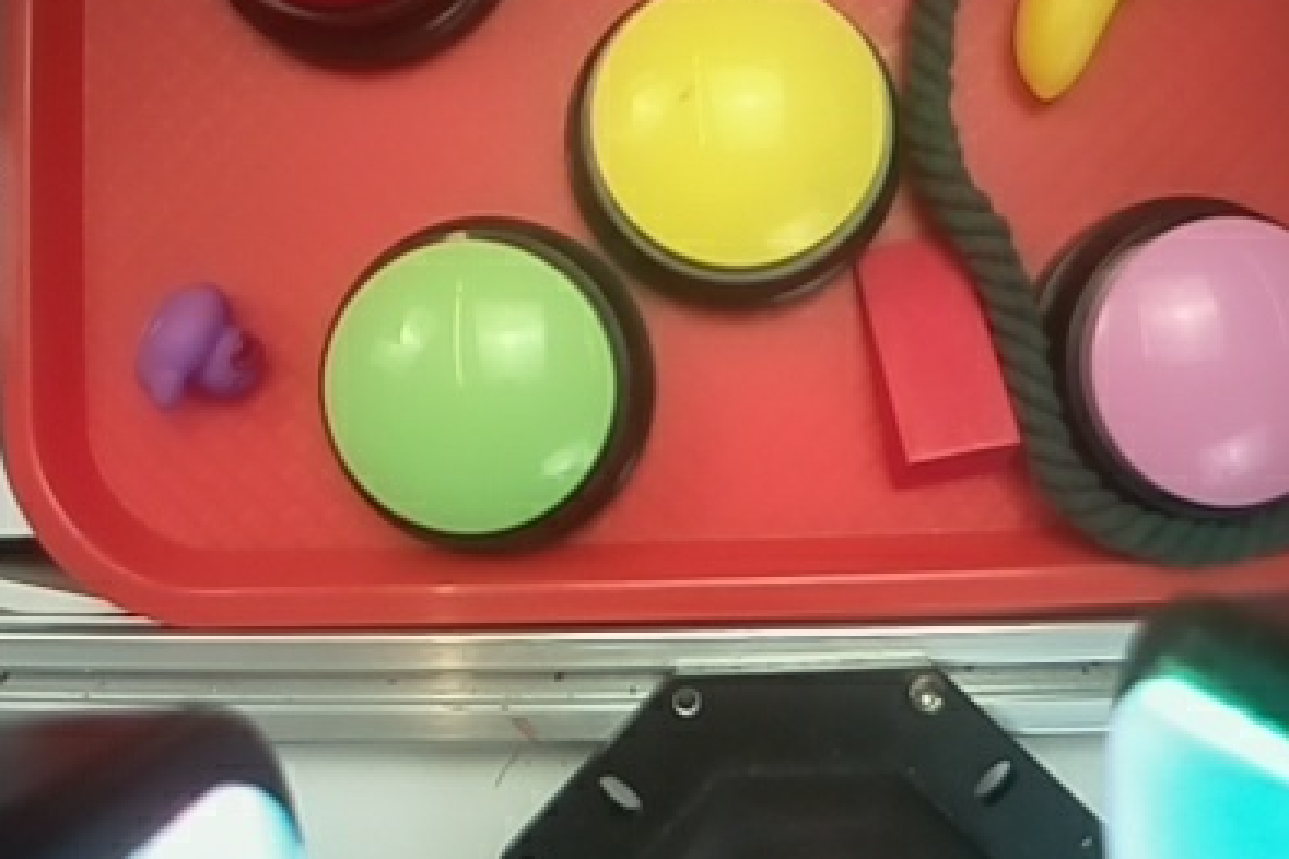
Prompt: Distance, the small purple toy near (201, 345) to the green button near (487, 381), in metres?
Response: Approximately 0.074 m.

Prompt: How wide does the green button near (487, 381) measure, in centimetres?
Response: 7.0 cm or so.

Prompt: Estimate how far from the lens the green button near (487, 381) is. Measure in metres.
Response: Estimated at 0.256 m.

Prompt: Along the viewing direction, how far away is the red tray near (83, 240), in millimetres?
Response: It's roughly 288 mm from the lens.

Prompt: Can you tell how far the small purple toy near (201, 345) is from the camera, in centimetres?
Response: It's 26.5 cm away.

